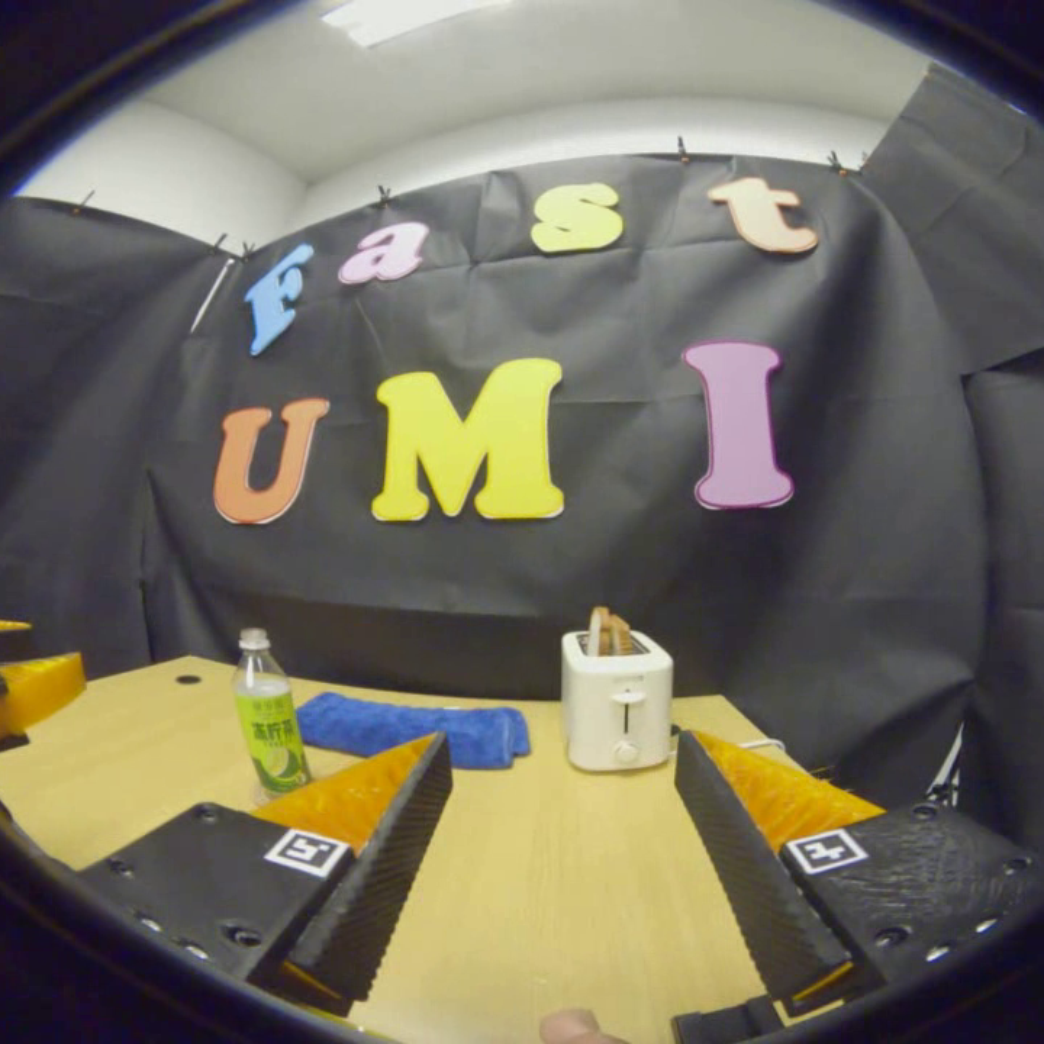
Operator: What would you say the width of the toaster is, in cm?
Robot: 12.2 centimeters
Operator: Between the bottle and the toaster, which is further from where the shot was taken?
Robot: The toaster
